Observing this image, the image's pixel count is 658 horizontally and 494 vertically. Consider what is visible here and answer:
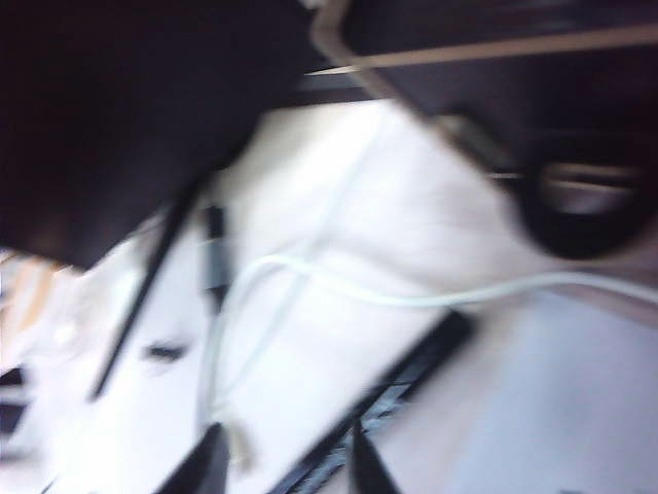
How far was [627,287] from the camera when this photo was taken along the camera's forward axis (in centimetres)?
15.7

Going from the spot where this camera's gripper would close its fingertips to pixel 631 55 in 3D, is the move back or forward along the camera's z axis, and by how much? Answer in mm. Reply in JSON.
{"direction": "back", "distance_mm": 19}

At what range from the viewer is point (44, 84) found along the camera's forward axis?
26.3 cm

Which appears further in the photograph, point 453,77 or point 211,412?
point 211,412

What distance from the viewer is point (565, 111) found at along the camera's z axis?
0.101 metres

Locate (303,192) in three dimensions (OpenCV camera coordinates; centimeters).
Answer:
(-2.2, -3.6, 32.4)

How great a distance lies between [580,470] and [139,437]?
333 mm

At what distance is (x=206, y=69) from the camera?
0.861ft

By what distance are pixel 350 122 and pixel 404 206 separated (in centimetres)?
9.3

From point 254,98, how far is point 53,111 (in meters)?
0.120

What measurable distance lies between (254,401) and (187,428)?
0.077 m

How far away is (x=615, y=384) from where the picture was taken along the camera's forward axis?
0.493 feet

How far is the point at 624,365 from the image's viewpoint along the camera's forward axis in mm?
150

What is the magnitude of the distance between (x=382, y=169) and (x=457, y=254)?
8.1 centimetres

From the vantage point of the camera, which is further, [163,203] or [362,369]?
[163,203]

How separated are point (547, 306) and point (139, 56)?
234 millimetres

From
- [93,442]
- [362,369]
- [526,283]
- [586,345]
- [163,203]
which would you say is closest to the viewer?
[586,345]

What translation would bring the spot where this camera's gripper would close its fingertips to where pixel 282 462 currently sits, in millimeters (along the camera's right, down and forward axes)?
(-19, 77, 152)

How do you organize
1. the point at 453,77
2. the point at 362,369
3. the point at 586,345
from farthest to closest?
the point at 362,369, the point at 586,345, the point at 453,77

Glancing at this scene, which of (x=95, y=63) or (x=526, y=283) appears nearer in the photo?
(x=526, y=283)

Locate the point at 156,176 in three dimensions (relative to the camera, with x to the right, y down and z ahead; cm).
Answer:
(-13.0, -5.0, 34.2)

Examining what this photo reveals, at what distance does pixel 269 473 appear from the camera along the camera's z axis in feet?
0.825

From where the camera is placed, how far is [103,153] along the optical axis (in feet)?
1.039

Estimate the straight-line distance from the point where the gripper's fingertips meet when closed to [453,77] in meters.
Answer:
0.085

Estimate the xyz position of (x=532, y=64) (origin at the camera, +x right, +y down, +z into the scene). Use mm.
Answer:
(38, -35, 91)

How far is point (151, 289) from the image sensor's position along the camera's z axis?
46.1 cm

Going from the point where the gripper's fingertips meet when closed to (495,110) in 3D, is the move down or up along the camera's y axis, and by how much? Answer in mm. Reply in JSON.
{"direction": "up", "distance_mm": 70}
